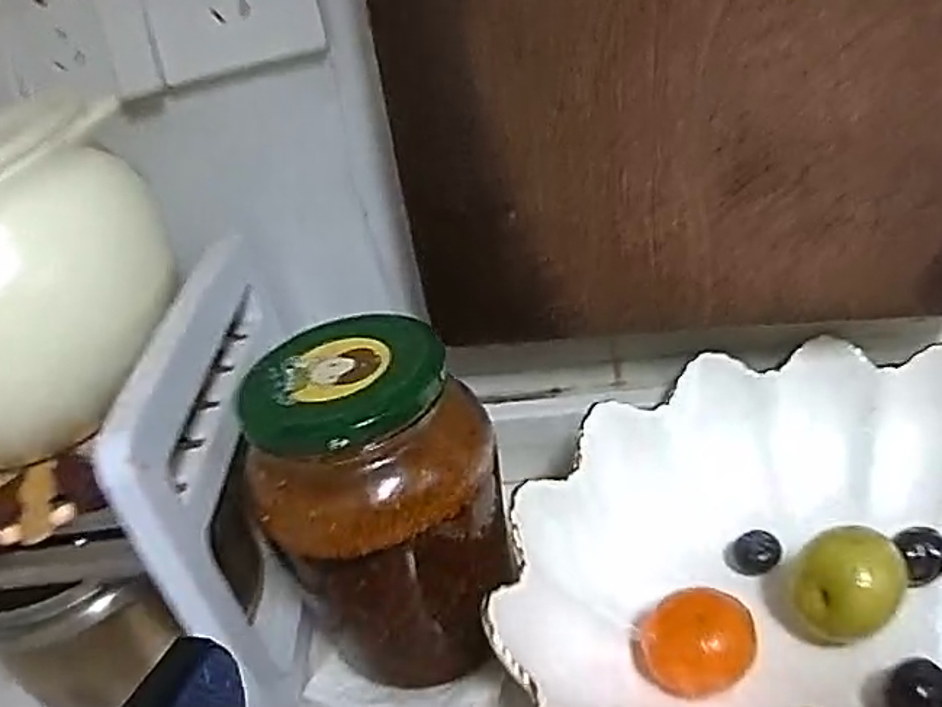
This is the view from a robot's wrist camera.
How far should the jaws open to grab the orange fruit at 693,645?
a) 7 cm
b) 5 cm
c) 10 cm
b) 5 cm
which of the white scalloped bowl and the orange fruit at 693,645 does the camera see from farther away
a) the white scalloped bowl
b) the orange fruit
a) the white scalloped bowl
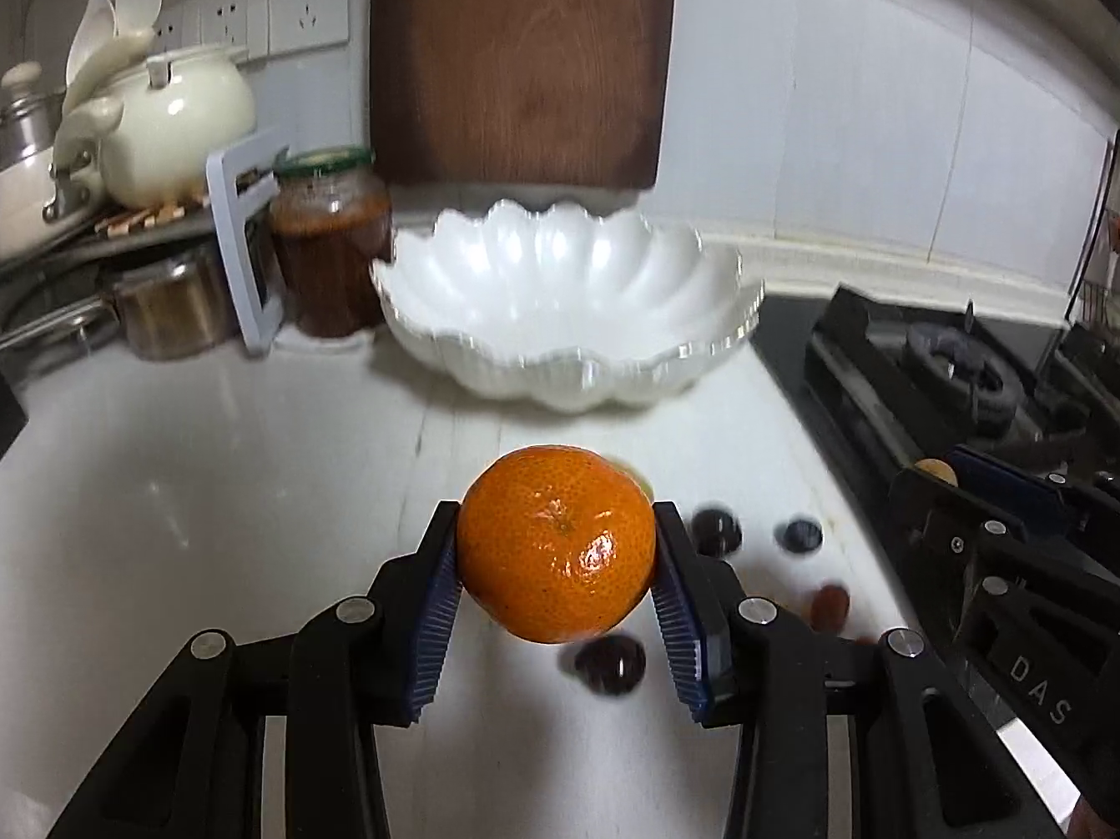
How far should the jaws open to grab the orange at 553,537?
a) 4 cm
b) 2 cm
a) 4 cm
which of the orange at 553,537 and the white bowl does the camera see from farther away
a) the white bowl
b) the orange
a) the white bowl
